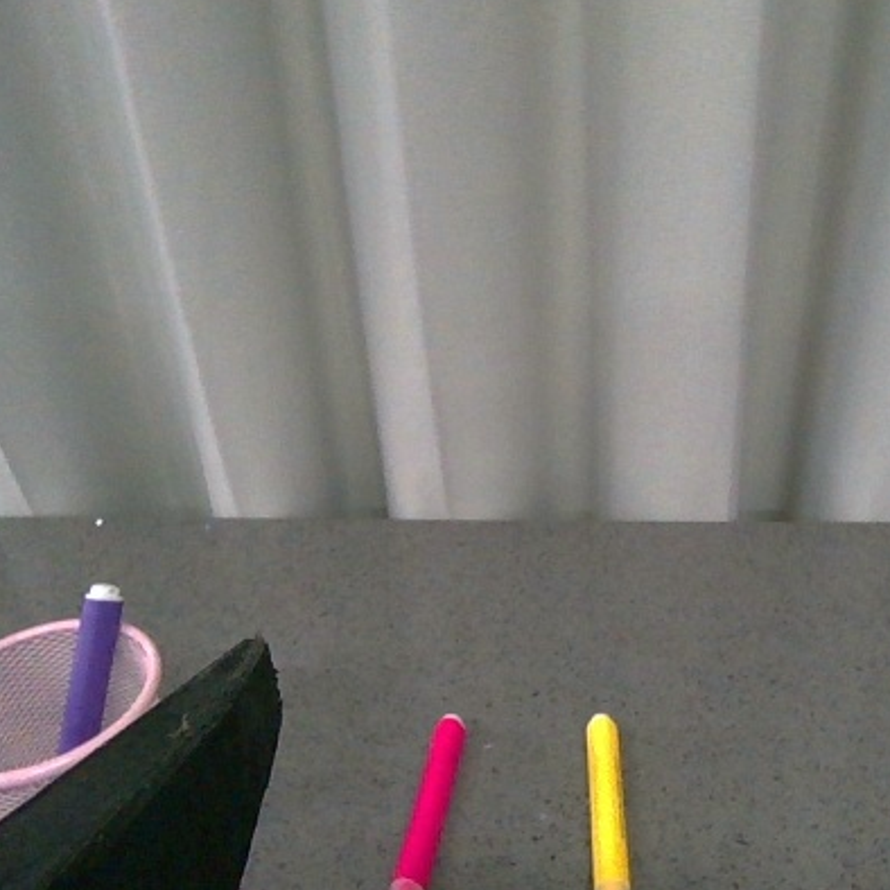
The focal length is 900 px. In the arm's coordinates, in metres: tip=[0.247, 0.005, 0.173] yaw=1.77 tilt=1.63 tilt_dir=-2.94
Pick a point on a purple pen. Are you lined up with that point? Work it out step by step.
Purple pen: pixel (98, 633)
Spot straight below the gripper: below the image
Gap right in the image ≈ -0.201 m
Gap up in the image ≈ 0.212 m
Image right, in the arm's axes = (cos(yaw), sin(yaw)) = (cos(1.77), sin(1.77)) = (-0.198, 0.980)
Image up, in the arm's axes = (-sin(yaw), cos(yaw)) = (-0.980, -0.198)
Move = gap right × image right + gap up × image up = -0.201 × (-0.198, 0.980) + 0.212 × (-0.980, -0.198) = (-0.168, -0.239) m
Target = tip + move = (0.247, 0.005) + (-0.168, -0.239) = (0.079, -0.234) m
Distance to move = √((-0.168)² + (-0.239)²) = 0.292 m
Lined up (within 0.02 m)? 0.292 ≥ 0.02, so no
